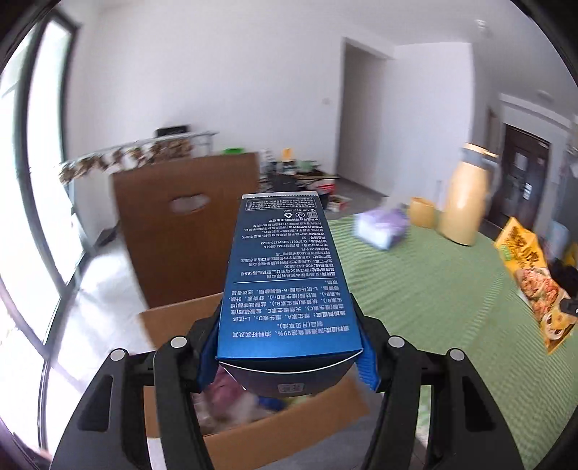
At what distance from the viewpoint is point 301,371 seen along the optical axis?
7.6 cm

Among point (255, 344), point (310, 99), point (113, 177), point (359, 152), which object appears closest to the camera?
point (255, 344)

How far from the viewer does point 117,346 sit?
0.897 meters

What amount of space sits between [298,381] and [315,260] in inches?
2.32

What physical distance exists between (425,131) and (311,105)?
1.641m

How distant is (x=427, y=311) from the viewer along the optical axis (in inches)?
12.11

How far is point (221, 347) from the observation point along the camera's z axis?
0.077m

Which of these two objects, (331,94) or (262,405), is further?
(331,94)

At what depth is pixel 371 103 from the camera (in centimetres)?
305.7

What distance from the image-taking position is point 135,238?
0.452m

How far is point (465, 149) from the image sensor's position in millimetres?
472

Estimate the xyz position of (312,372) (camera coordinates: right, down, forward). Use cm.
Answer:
(1.1, 5.2, 7.8)

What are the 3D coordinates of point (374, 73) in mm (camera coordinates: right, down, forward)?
(1492, -2869, 2751)

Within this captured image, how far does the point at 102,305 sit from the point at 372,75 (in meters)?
4.635

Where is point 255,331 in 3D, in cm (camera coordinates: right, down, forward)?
(-1.2, 3.5, 8.2)

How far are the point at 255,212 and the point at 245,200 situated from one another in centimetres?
1.9

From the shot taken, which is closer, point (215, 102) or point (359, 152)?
point (215, 102)

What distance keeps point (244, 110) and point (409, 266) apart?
7.443 ft

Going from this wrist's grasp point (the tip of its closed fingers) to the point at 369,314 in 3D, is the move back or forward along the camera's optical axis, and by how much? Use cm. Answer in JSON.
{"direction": "forward", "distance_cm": 18.0}

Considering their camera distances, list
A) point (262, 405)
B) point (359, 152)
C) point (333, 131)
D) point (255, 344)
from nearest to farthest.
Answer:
point (255, 344)
point (262, 405)
point (333, 131)
point (359, 152)

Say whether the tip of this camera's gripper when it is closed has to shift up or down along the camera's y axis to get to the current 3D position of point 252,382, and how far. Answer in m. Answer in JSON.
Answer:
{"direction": "down", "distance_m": 0.028}

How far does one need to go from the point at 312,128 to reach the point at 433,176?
1762mm

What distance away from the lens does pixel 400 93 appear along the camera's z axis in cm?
248.8

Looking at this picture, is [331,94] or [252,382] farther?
[331,94]

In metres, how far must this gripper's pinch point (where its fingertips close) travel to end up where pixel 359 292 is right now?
0.260

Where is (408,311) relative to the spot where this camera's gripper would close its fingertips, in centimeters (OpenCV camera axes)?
(20.1, 7.8, 18.2)

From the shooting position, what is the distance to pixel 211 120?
6.328 ft
